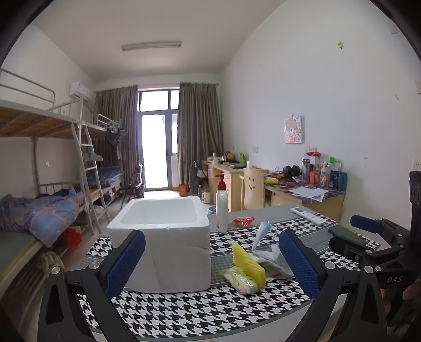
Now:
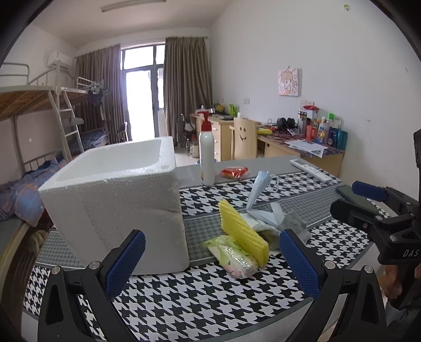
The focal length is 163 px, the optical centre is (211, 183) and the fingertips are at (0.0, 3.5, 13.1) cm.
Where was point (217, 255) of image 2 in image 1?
[230, 279]
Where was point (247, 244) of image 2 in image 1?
[251, 272]
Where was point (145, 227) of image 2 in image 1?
[187, 257]
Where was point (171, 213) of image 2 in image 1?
[204, 250]
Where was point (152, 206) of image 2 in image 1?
[195, 245]
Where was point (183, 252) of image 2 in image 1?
[208, 275]
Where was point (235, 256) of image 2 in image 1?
[242, 279]
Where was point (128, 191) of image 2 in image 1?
[181, 236]
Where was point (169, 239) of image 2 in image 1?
[200, 266]
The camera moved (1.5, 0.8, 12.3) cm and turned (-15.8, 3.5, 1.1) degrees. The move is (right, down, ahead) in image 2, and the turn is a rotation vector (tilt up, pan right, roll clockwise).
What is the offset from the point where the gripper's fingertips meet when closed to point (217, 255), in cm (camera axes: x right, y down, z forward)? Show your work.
Same point in image 1: (230, 279)
Lens distortion: too large to triangulate
Depth by eye ≈ 22.3 cm
Right of the camera ≈ 0.9 cm
Down from the camera ≈ 10.7 cm
Offset = (right, down, depth) - fingertips = (0.9, 10.7, 22.3) - (0.0, 3.5, 13.1) = (0.9, 7.2, 9.2) cm
Would closing now pinch that exact spot? no
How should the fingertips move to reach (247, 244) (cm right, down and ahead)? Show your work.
Same point in image 1: (251, 272)
Lens distortion: too large to triangulate
Depth by eye ≈ 20.8 cm
Right of the camera ≈ 4.9 cm
Down from the camera ≈ 8.3 cm
Offset = (right, down, depth) - fingertips = (4.9, 8.3, 20.8) - (0.0, 3.5, 13.1) = (4.9, 4.8, 7.7) cm
Would closing now pinch that exact spot? no
